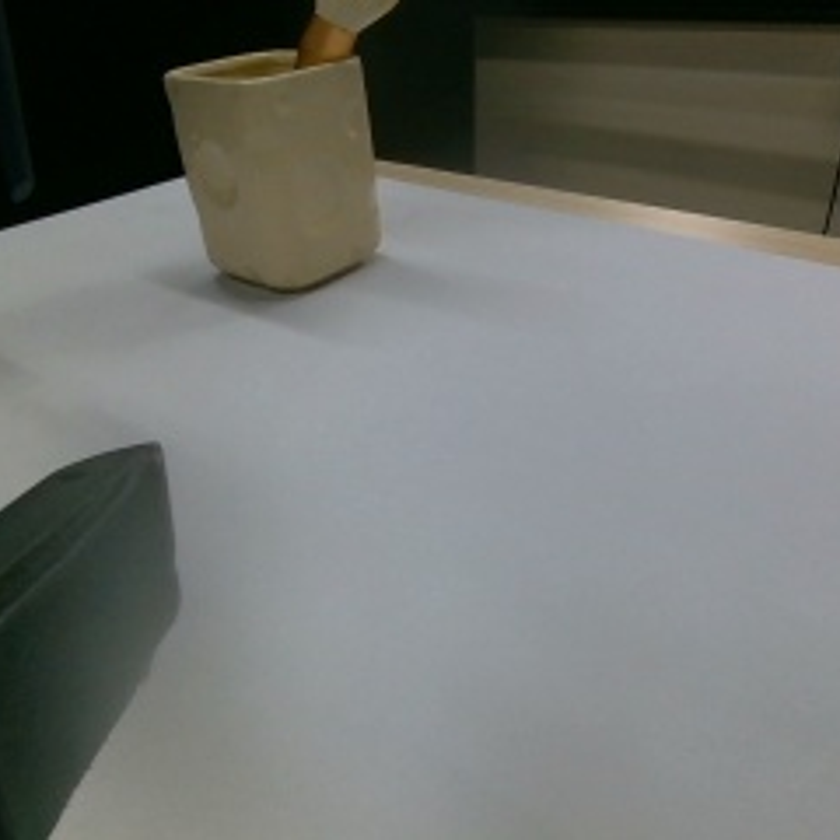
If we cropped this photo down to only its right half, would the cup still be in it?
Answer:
no
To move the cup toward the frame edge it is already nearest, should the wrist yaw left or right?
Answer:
right
